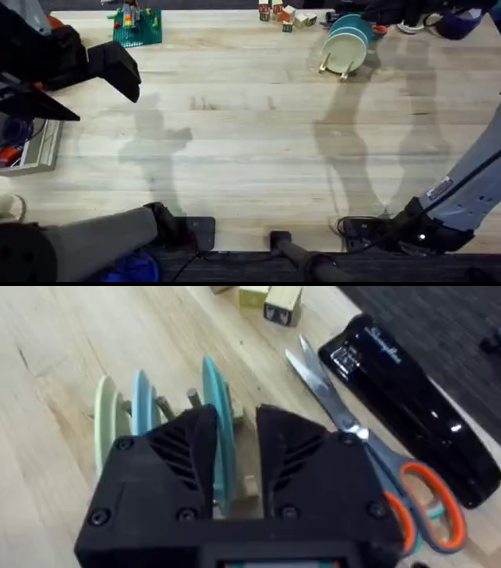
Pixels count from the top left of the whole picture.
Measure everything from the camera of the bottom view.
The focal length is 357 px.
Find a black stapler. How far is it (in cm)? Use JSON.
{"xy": [416, 407], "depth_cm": 28.3}
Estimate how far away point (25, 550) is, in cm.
29.9
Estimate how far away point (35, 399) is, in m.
0.354
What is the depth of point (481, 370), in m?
1.270
